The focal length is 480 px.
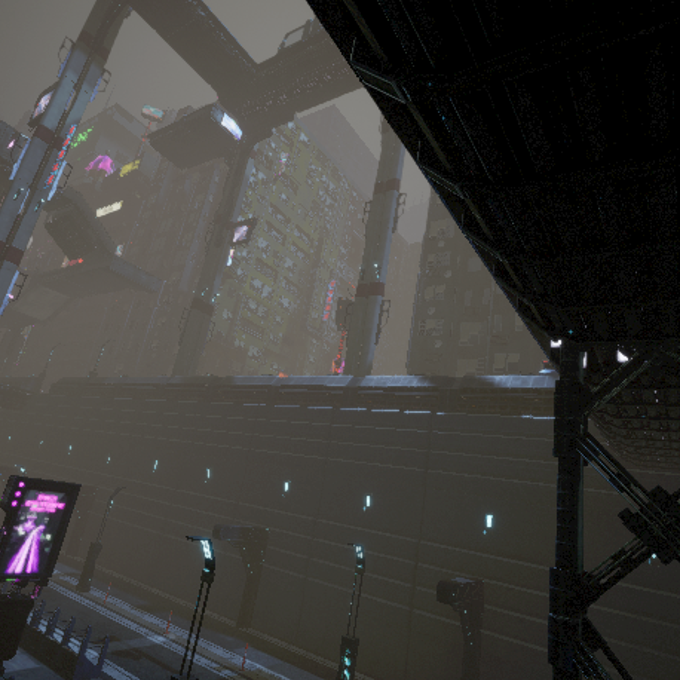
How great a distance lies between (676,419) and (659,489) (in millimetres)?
4813

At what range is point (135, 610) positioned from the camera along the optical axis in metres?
24.8

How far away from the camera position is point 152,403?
36.9 m

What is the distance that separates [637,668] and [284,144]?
71623 millimetres

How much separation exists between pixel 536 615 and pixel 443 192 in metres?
17.8

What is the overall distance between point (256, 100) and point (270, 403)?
30.2m

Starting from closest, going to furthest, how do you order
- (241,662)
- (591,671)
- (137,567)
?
(591,671) < (241,662) < (137,567)

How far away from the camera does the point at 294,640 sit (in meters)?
23.7

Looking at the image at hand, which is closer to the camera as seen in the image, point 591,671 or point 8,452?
point 591,671

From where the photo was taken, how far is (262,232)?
221ft

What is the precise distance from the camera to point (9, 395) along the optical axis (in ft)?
155

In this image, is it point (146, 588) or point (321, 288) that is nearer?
point (146, 588)

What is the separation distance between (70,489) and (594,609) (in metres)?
19.8

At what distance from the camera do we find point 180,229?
66812 mm

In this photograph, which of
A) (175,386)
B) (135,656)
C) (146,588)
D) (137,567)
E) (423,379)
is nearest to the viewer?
(135,656)

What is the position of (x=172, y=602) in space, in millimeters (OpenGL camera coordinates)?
(-9611, -15069, -27605)

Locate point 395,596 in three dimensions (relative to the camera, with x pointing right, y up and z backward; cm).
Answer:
(252, -1156, -2149)

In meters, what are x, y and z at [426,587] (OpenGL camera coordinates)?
(3.86, -10.97, -21.08)

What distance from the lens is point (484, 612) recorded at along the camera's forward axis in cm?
1926

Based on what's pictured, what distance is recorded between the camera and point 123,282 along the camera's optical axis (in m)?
55.0

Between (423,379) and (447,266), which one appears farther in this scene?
(447,266)

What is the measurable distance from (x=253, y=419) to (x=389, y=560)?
1248 cm

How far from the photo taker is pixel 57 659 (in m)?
16.7
